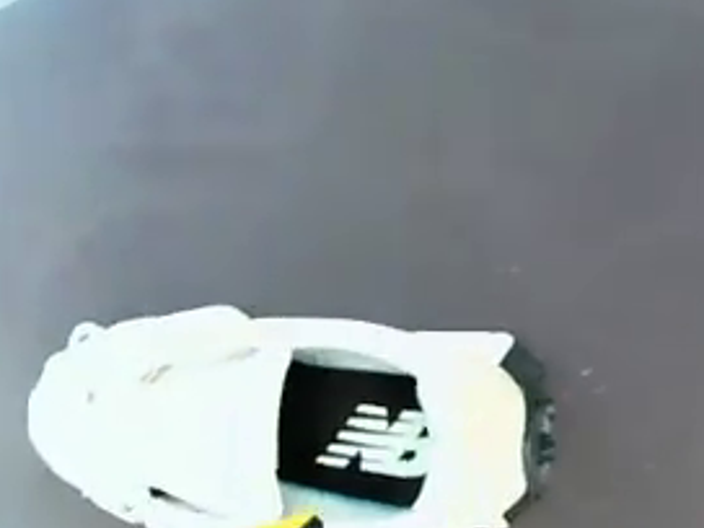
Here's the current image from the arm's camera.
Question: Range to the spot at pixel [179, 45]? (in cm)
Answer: 38.2 centimeters.

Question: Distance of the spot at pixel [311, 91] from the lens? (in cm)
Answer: 32.8 centimeters.

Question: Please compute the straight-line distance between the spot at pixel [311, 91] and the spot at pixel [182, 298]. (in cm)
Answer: 14.5 centimeters.

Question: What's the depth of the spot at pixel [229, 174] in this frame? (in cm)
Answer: 33.2 centimeters.

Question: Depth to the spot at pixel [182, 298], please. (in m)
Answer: 0.323 meters.

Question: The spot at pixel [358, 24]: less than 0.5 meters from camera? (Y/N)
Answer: Y.

